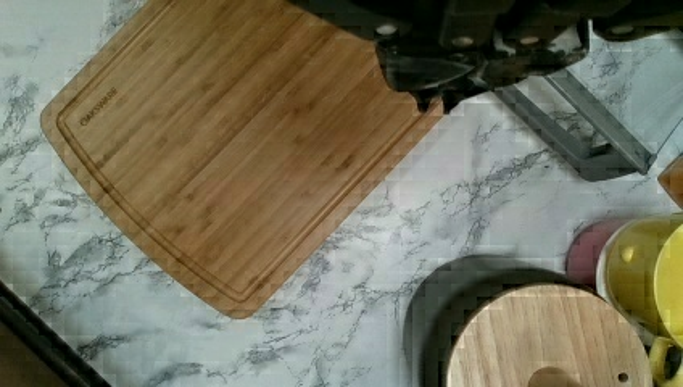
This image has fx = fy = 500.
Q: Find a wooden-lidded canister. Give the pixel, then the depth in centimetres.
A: (546,339), 34.9 cm
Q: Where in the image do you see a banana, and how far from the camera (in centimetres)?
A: not in view
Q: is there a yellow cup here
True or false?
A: true
